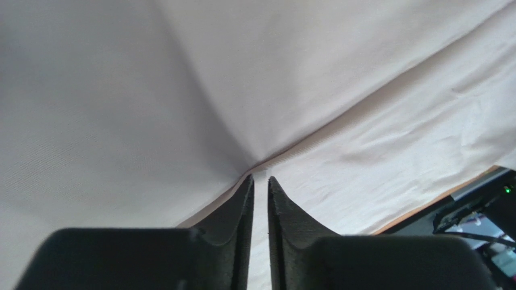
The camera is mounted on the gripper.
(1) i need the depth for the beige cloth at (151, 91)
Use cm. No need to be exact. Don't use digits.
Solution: nine centimetres
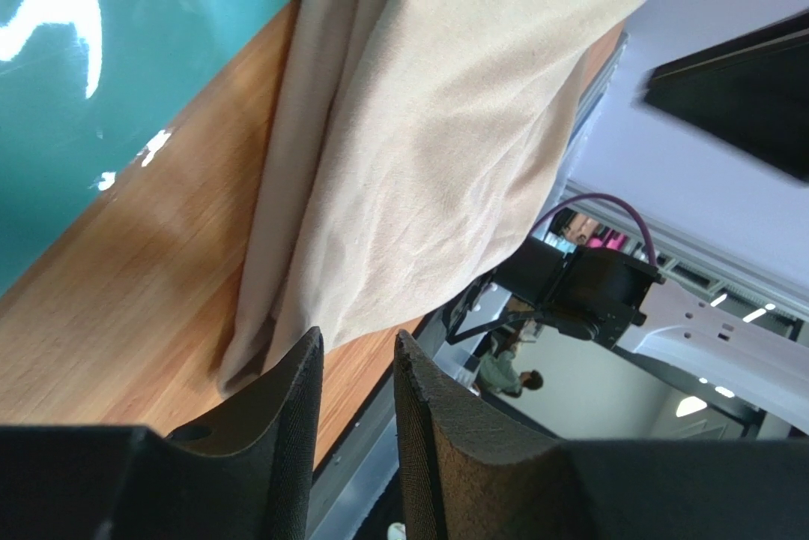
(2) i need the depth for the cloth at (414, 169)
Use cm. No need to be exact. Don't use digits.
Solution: seventeen centimetres
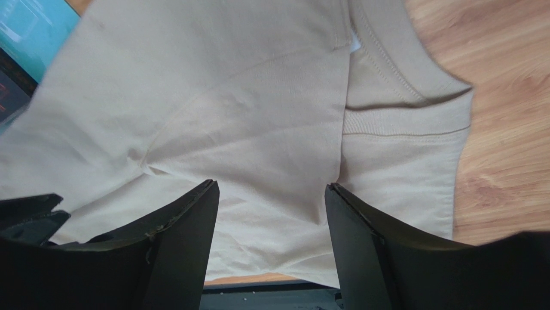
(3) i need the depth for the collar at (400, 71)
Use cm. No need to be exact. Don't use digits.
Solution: eighteen centimetres
